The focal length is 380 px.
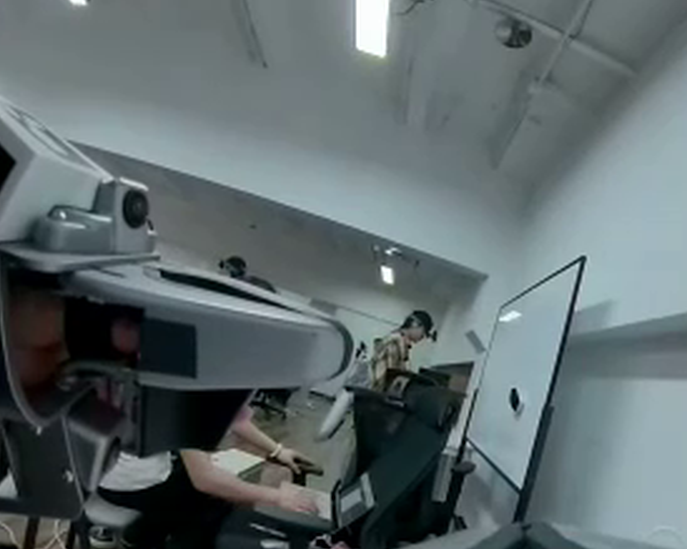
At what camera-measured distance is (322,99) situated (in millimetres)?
3758

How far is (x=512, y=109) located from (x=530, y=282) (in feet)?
4.672

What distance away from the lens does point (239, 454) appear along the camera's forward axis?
2.619 metres

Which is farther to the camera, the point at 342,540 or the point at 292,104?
the point at 292,104

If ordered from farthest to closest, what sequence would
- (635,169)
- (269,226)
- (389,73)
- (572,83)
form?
(269,226), (389,73), (572,83), (635,169)

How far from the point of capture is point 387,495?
1193mm

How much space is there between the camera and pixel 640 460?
2.688ft

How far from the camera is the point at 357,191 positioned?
348.2 centimetres

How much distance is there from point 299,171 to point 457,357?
2.482m

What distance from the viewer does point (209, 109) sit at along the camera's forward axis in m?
3.932

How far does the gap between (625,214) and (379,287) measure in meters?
5.071

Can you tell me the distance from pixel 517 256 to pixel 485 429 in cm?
169.7

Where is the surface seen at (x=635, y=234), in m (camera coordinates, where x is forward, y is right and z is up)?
(1.084, 1.005, 0.190)

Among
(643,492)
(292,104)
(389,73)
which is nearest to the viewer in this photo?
(643,492)

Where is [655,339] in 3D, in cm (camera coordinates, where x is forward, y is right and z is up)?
(94.8, 101.2, -19.3)

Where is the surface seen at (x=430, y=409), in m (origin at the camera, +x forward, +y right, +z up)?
(1.371, 0.301, -0.512)

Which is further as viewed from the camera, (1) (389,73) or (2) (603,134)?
(1) (389,73)

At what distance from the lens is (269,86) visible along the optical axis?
152.76 inches

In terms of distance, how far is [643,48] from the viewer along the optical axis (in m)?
1.434

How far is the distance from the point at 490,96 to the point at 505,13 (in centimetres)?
106.2

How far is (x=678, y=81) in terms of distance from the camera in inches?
41.86

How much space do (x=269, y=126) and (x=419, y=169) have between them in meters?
1.464

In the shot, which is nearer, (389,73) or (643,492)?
(643,492)
